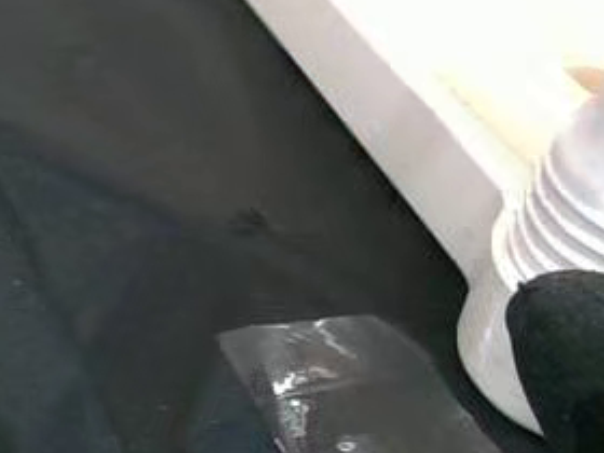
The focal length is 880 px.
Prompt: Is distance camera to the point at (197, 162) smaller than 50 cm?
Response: yes

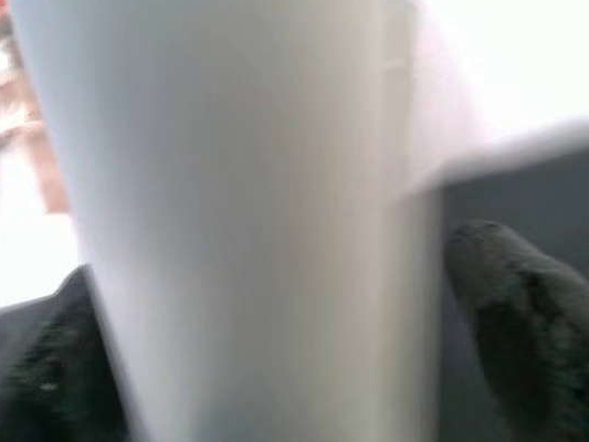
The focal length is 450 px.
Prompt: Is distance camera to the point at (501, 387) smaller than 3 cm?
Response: no

